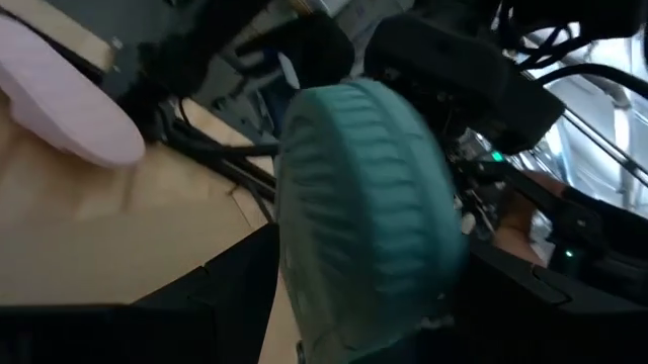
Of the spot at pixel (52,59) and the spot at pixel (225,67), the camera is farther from the spot at pixel (225,67).
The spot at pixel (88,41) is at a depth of 57.9 cm.
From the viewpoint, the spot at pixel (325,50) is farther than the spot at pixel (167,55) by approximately 177.3 cm.
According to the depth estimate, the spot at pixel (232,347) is 6.8 cm from the camera.
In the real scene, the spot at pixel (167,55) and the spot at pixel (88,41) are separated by 21.5 cm, point to point.
